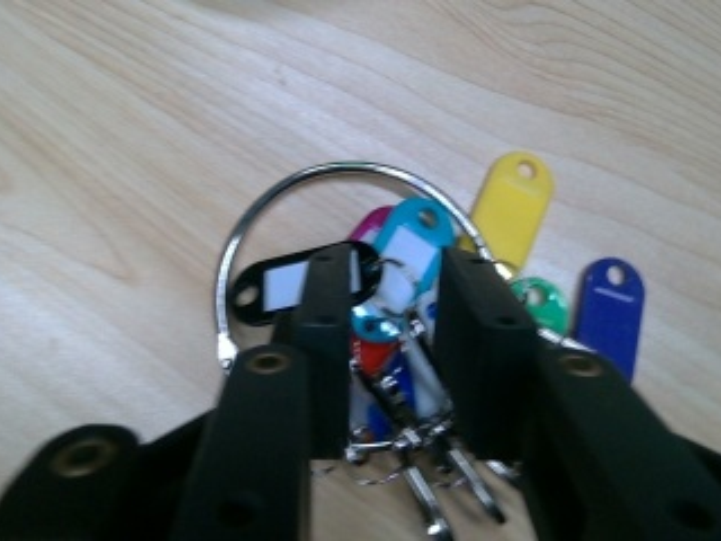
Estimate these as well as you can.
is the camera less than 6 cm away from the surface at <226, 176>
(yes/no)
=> no
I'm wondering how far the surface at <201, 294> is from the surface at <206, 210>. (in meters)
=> 0.026 m
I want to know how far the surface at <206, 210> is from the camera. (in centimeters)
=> 15.4 cm
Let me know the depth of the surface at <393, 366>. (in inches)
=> 5.4 in
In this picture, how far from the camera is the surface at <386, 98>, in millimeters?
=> 166 mm
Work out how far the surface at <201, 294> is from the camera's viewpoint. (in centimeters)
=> 15.0 cm
